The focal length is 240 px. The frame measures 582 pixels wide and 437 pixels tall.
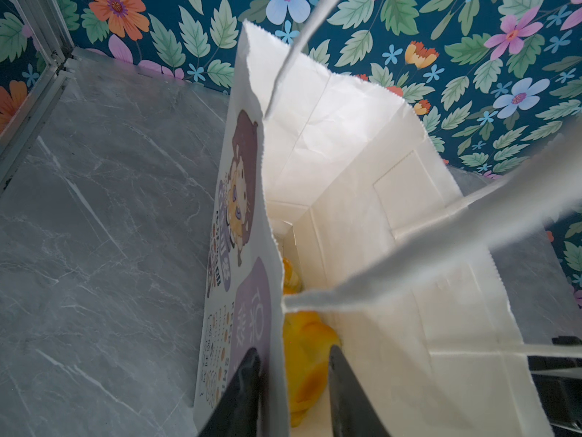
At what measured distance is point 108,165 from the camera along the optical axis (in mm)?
356

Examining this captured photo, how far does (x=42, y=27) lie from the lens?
395 mm

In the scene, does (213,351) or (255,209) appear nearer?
(255,209)

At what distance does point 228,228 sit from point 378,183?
0.431 ft

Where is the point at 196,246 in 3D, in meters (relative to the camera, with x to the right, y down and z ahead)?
(-0.134, 0.037, 0.349)

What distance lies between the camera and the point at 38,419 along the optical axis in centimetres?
23.8

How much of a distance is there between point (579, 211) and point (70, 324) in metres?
1.096

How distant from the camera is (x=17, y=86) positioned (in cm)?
39.0

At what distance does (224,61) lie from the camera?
450mm

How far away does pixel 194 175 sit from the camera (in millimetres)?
391

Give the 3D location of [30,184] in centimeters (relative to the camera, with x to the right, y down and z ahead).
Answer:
(-33.3, -4.1, 31.6)

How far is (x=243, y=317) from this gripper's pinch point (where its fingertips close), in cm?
3.5

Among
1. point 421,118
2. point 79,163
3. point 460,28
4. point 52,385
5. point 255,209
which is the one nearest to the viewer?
point 255,209

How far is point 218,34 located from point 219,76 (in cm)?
7.1

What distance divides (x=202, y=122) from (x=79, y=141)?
17.7 centimetres

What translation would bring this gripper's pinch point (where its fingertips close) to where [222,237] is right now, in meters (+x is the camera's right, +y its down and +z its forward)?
(-0.051, -0.039, 0.083)

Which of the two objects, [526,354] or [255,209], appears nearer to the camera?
[255,209]

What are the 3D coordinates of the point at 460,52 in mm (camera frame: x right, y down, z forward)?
(298, -271, 423)

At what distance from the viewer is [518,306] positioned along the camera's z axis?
506 mm

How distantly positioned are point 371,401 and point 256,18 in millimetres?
493

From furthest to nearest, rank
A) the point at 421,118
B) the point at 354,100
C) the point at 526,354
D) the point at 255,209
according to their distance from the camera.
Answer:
the point at 421,118
the point at 354,100
the point at 526,354
the point at 255,209

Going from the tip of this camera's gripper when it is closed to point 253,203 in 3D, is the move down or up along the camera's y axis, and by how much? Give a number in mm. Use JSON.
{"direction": "up", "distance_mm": 58}

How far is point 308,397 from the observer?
221 millimetres

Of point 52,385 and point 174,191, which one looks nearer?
point 52,385

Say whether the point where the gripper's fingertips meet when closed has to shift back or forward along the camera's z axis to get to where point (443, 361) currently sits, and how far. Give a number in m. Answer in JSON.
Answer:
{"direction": "forward", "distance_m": 0.069}

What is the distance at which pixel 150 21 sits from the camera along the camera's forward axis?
15.79 inches

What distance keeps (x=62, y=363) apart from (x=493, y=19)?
72.2 centimetres
